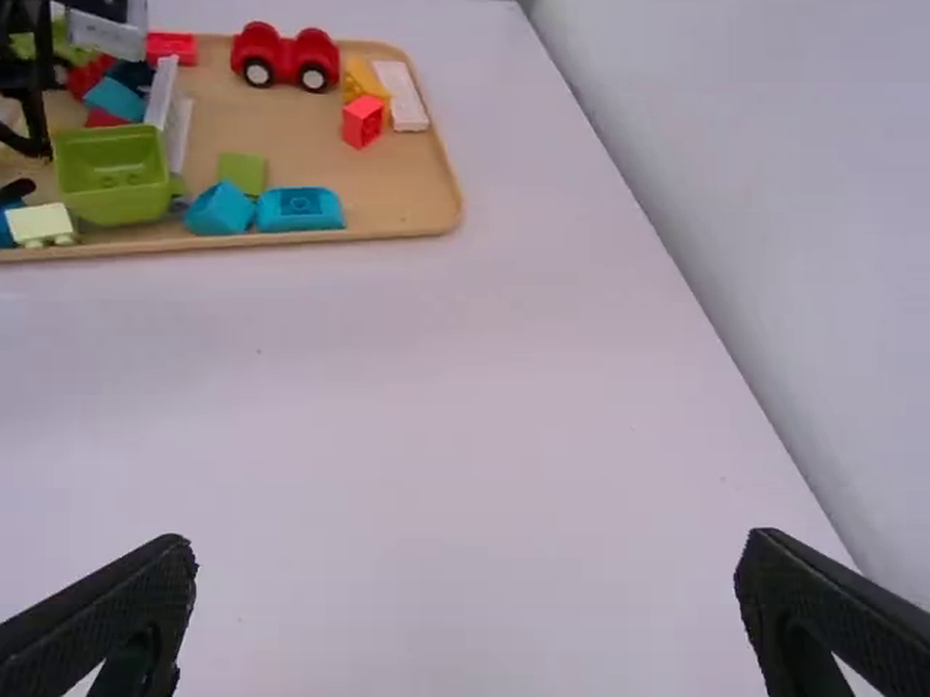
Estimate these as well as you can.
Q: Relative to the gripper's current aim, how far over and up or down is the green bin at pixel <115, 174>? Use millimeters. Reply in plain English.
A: Needs 252mm left and 13mm up to point at the green bin at pixel <115, 174>.
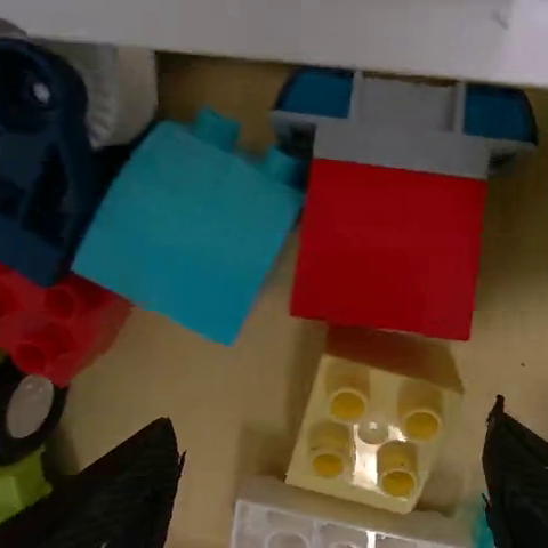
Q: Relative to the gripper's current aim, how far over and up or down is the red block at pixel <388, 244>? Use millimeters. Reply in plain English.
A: Needs 10mm right and 43mm up to point at the red block at pixel <388, 244>.
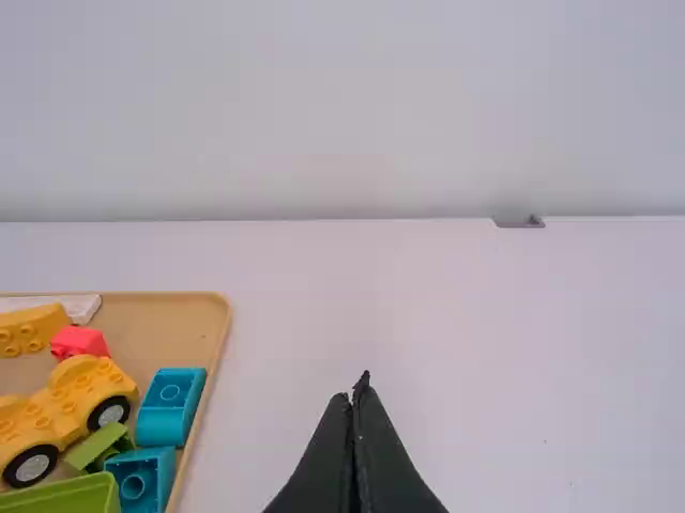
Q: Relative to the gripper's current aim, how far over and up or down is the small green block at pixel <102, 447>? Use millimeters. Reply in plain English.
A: Needs 152mm left and 140mm down to point at the small green block at pixel <102, 447>.
